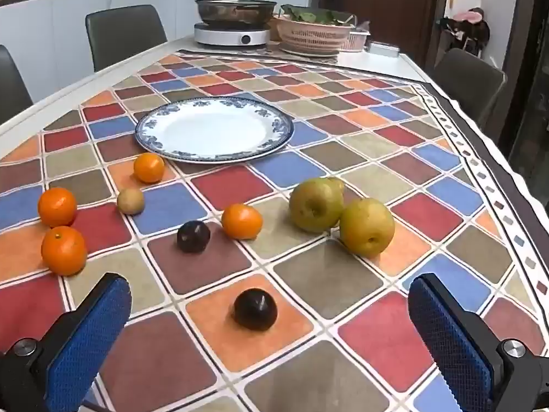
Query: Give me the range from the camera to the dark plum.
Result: 8.2 inches
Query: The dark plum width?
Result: 1.2 inches
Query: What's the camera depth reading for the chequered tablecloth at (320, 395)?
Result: 6.9 inches
